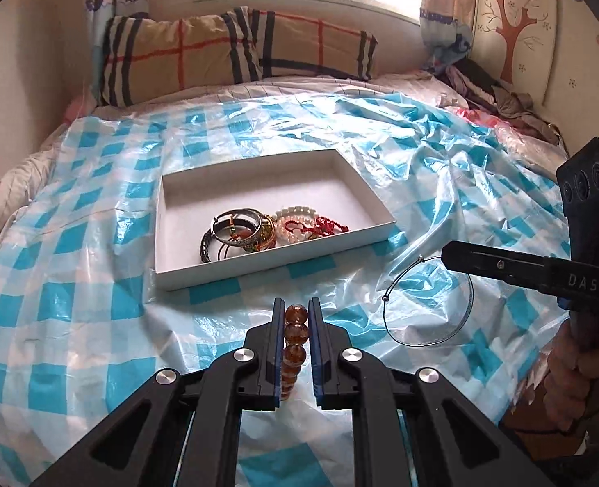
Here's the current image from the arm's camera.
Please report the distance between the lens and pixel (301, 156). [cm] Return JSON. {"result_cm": 39.6}
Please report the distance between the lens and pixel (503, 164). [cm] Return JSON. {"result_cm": 46.3}
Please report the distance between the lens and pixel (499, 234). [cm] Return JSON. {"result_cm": 31.9}
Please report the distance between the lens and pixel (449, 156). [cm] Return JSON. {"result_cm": 51.6}
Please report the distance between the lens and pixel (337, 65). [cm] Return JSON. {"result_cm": 88.1}
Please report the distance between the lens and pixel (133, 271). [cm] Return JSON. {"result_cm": 25.8}
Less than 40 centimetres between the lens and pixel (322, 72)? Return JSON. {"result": false}
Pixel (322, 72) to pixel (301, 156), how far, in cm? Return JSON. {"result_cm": 74.9}
